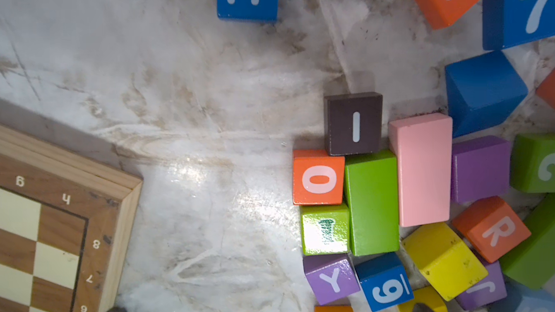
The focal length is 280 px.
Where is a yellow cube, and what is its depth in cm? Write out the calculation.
Position in the image: (447, 263)
Edges: (424, 275), (463, 242)
Apparent span = √((463 − 424)² + (275 − 242)²) = 51 px
True span ≈ 2.8 cm
Depth = focal length × true span ÷ apparent span = 280 × 2.8 ÷ 51 = 15.4 cm
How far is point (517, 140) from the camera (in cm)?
16.4
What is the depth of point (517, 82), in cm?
14.2
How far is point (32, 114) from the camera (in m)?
0.169
